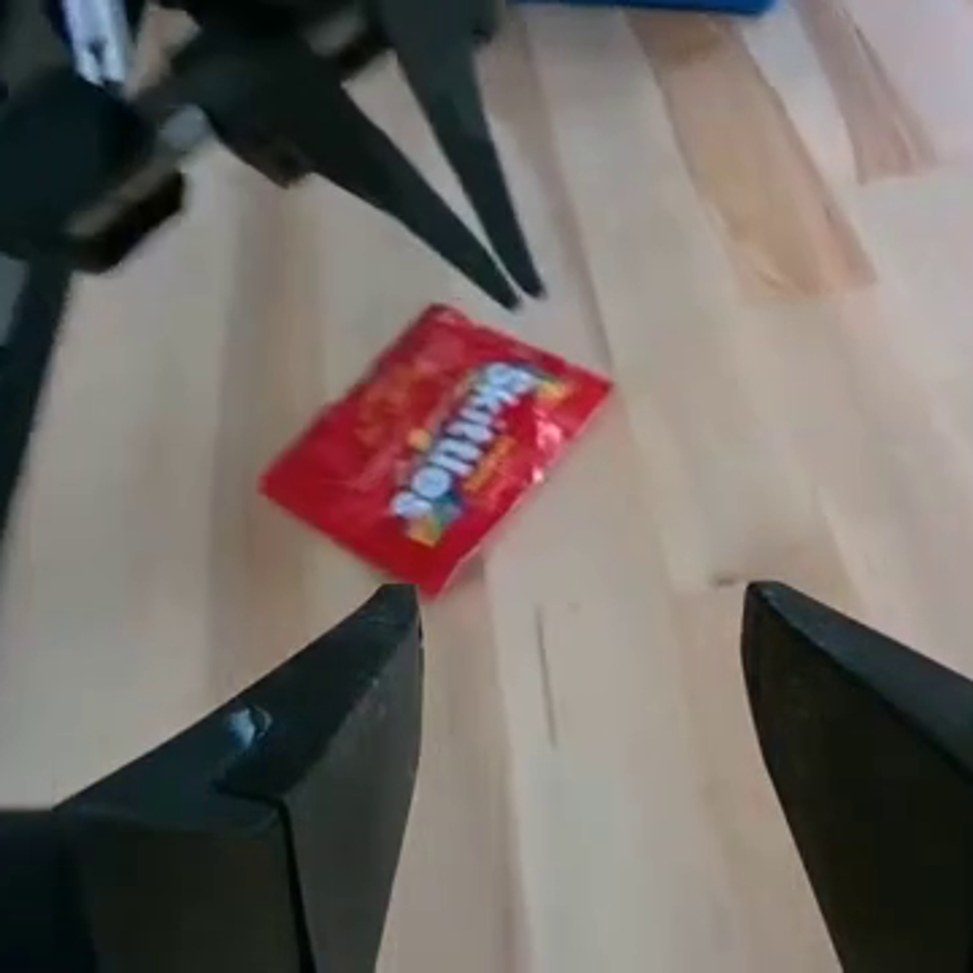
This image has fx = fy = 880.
Distance, please: fingertips to the red packet. Close to 14.9 cm.
